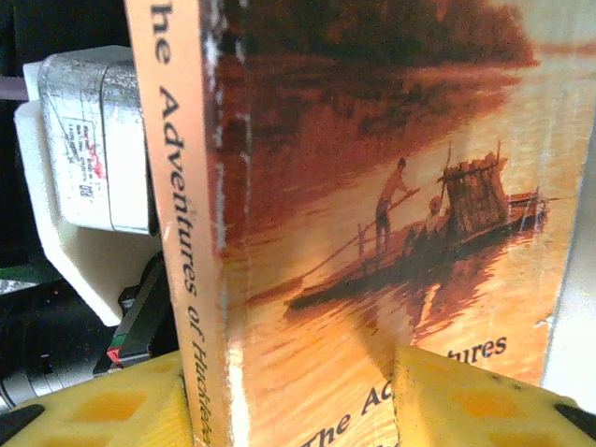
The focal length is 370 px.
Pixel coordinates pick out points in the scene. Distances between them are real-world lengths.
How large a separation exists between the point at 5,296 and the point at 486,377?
171 millimetres

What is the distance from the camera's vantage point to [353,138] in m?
0.06

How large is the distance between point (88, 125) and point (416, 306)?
0.288 ft

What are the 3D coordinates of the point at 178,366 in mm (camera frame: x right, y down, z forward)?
(-26, 31, 80)

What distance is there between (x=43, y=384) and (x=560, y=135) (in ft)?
0.57

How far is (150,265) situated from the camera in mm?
131

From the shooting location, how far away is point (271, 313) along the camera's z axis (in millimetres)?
64

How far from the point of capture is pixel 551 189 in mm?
99

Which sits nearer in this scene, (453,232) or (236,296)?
(236,296)

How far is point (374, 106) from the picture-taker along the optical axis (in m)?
0.06

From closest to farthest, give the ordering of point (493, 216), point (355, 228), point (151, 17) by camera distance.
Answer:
point (151, 17) → point (355, 228) → point (493, 216)

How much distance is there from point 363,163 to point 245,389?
0.05 meters

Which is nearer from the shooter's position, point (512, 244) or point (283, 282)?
point (283, 282)

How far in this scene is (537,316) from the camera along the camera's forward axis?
0.11m

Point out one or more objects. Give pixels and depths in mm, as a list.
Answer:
- Huck Finn book (373,232): 72 mm

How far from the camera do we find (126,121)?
0.09m

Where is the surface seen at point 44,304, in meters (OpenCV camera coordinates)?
(-0.094, 0.030, 0.135)

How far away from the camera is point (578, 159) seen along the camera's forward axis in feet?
0.33
